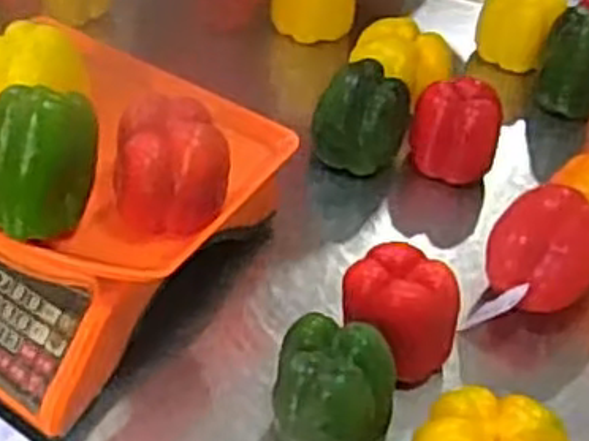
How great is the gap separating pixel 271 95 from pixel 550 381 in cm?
46.7

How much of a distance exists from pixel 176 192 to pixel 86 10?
1.643 feet

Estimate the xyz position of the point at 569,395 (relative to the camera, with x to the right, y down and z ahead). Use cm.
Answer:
(20.9, 13.4, 77.7)

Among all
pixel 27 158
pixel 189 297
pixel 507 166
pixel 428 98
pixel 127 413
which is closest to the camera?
pixel 27 158

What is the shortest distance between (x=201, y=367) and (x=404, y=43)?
408 mm

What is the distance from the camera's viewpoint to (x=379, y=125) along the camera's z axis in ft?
2.89

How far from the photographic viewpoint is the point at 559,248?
779mm

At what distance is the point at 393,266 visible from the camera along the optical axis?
73.1 cm

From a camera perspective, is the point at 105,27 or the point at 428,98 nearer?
the point at 428,98

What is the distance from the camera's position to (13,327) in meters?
0.69

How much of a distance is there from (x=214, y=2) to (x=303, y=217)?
335 millimetres

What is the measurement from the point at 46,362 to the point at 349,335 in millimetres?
218

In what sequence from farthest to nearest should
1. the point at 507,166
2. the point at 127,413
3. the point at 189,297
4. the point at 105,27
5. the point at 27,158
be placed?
the point at 105,27 > the point at 507,166 > the point at 189,297 > the point at 127,413 > the point at 27,158

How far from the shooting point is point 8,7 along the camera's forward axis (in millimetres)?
1048

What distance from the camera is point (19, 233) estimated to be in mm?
636

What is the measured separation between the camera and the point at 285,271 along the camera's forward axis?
0.83 meters

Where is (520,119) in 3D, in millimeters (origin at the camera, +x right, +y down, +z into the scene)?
(244, -113, 1067)

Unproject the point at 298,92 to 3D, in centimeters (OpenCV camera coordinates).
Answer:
(0.4, -15.0, 109.2)

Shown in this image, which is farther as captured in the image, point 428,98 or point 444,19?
point 444,19

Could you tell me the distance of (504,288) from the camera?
798 millimetres

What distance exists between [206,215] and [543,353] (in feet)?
1.06

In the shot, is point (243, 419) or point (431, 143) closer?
point (243, 419)

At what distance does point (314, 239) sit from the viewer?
0.86m
